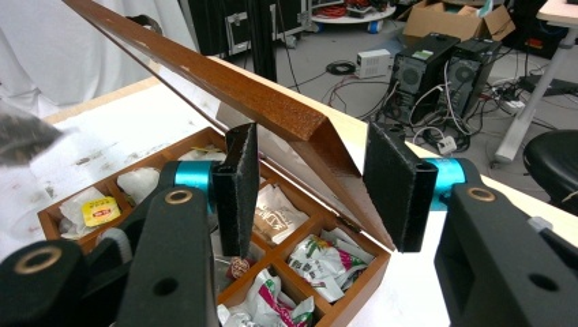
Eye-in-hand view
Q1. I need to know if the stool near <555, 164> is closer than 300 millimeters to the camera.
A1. no

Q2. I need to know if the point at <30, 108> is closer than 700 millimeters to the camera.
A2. no

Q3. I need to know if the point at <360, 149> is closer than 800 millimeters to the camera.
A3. yes

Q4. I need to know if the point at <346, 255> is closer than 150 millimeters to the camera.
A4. no

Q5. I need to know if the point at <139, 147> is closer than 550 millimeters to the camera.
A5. yes

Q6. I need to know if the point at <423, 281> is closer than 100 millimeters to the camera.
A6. no

